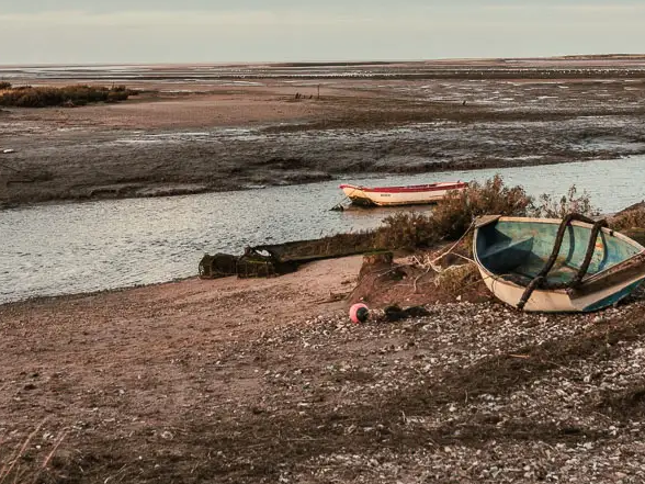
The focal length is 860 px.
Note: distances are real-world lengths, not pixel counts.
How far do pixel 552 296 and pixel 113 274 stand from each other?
9403mm

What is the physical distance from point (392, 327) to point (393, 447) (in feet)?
12.4

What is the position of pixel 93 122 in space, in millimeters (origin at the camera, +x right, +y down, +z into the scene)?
(-11632, -6113, 44071)

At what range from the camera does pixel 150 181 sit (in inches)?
1114

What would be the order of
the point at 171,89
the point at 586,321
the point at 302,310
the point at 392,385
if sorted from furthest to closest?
the point at 171,89 > the point at 302,310 > the point at 586,321 > the point at 392,385

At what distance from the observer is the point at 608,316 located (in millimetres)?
11086

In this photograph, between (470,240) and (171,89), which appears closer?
(470,240)

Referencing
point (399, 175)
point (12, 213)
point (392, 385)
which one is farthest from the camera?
point (399, 175)

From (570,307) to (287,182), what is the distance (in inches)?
736

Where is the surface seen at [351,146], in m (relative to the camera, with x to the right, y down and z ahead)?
(1.21, -3.98, 35.63)

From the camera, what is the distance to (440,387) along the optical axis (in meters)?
9.07

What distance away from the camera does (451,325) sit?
442 inches

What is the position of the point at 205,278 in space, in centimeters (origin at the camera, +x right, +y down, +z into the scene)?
(-217, 66, 1624)

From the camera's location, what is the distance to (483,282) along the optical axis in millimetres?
12354

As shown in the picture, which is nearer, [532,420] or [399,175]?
[532,420]

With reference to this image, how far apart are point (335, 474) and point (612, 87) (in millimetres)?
69511

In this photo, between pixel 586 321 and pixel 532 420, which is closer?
pixel 532 420

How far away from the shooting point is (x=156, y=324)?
1296cm

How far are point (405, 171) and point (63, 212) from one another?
12373mm

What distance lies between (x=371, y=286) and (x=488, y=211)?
137 inches

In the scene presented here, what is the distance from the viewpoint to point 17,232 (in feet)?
72.0

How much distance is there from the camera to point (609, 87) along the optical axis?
70.7m

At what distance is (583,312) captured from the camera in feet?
37.0
